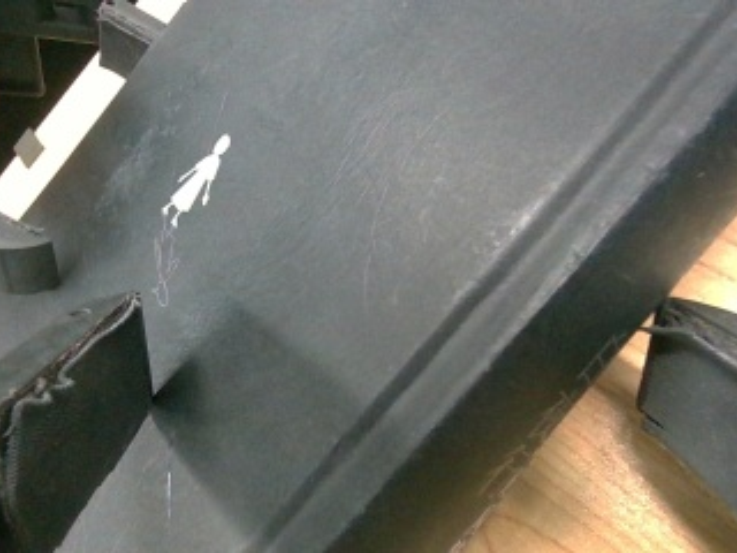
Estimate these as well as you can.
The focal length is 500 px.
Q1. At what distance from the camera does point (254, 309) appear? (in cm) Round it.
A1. 9 cm

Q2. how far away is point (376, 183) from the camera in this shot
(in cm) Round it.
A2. 9 cm

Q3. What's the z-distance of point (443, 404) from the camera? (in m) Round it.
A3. 0.07 m

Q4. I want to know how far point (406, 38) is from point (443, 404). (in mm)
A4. 72 mm

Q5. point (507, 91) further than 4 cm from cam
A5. yes

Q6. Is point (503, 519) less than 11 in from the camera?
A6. yes

